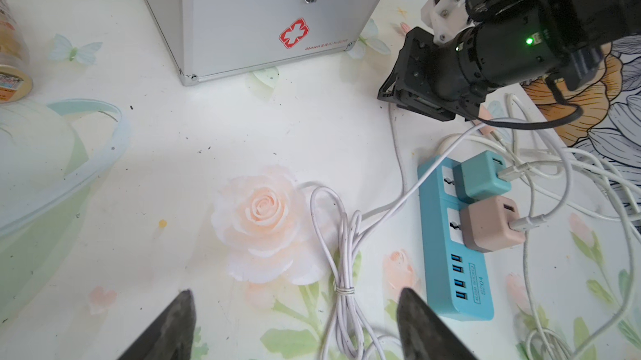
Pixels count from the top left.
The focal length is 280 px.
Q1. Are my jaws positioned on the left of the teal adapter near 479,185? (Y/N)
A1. Y.

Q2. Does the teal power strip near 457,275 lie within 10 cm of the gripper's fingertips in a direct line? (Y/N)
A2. N.

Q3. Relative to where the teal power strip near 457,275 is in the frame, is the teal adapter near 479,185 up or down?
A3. up

